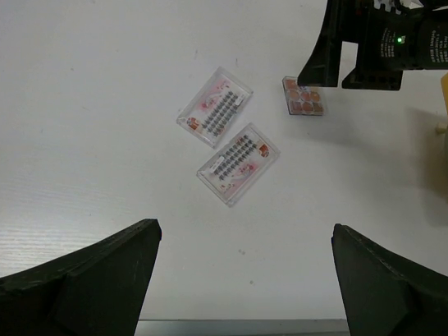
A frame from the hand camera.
<question>Where does the square peach palette at (304, 100) sit laterally compared with the fingertips?</question>
<answer>3 in to the right</answer>
<question>How far must the jaws travel forward to reach the level of the square peach palette at (304, 100)?</question>
<answer>roughly 15 in</answer>
